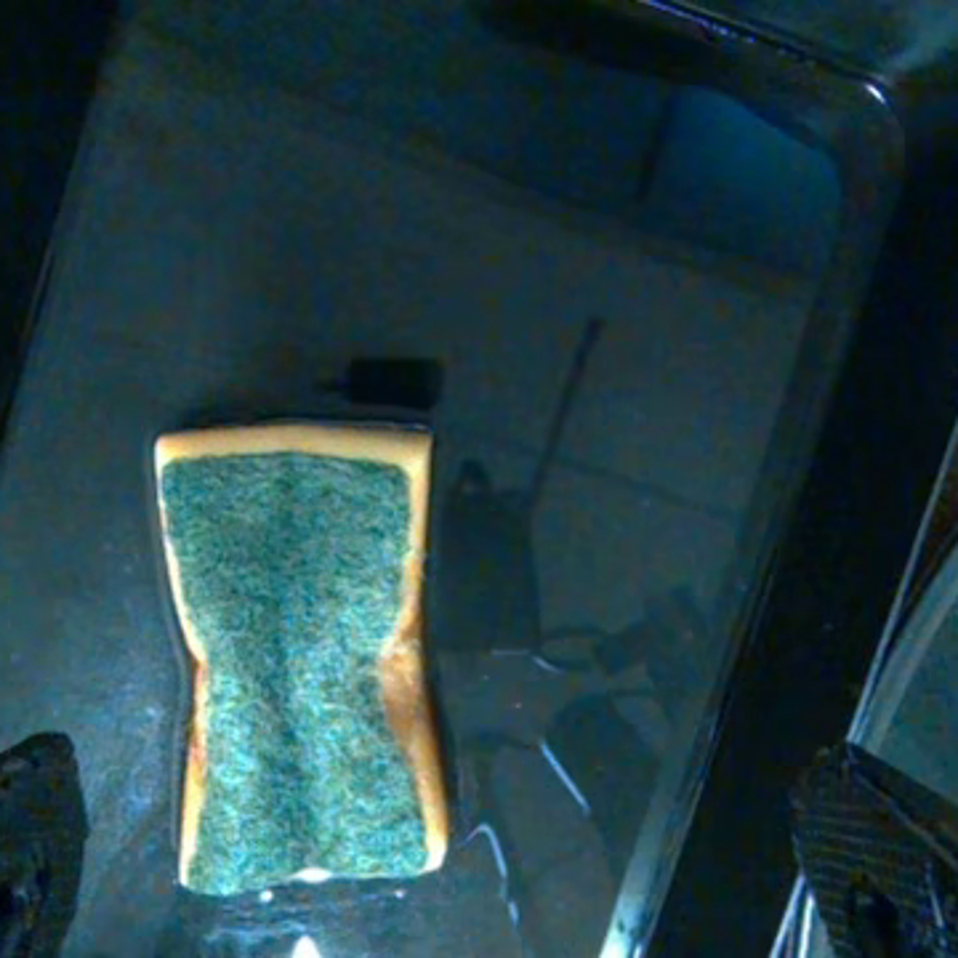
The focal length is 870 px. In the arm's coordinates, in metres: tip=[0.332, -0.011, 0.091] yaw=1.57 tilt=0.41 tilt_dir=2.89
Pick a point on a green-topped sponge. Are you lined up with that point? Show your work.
Green-topped sponge: pixel (304, 653)
Where the gripper would land: (400, 630)
Error right in the picture ~ -0.019 m
Error up in the picture ~ -0.004 m
Picture right, in the arm's axes = (cos(yaw), sin(yaw)) = (cos(1.57), sin(1.57)) = (0.001, 1.000)
Picture up, in the arm's axes = (-sin(yaw), cos(yaw)) = (-1.000, 0.001)
Move = error right * picture right + error up * picture up = -0.019 * (0.001, 1.000) + (-0.004) * (-1.000, 0.001) = (0.004, -0.019) m
Goal = tip + move = (0.332, -0.011) + (0.004, -0.019) = (0.336, -0.030) m
Distance to move = sqrt(0.004**2 + (-0.019)**2) = 0.019 m
Lined up (within 0.02 m)? 0.019 < 0.02, so yes
